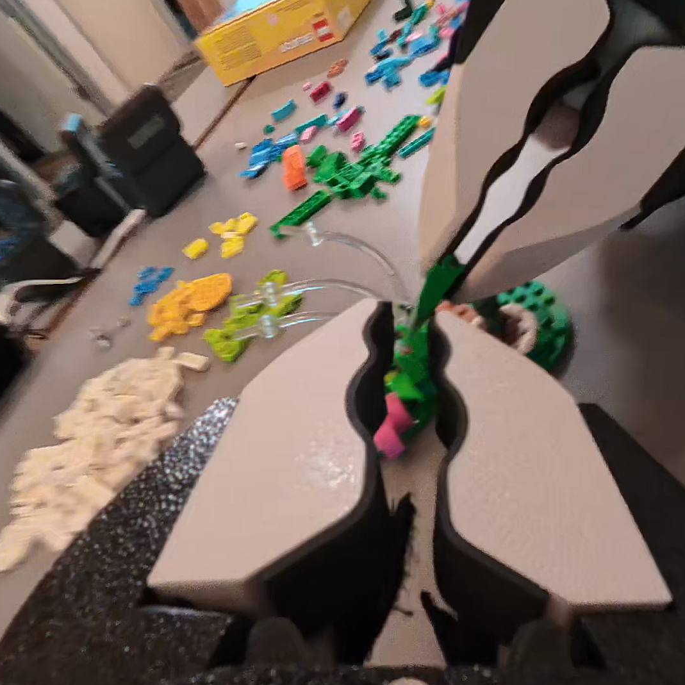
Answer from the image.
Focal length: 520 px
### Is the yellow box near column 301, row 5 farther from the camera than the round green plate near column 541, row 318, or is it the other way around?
The yellow box is the farther one.

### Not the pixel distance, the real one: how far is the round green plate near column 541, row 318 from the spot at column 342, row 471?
~15.0 cm

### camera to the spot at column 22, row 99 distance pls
Somewhere near 458.6 cm.

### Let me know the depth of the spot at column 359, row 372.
It's about 10.1 cm away.

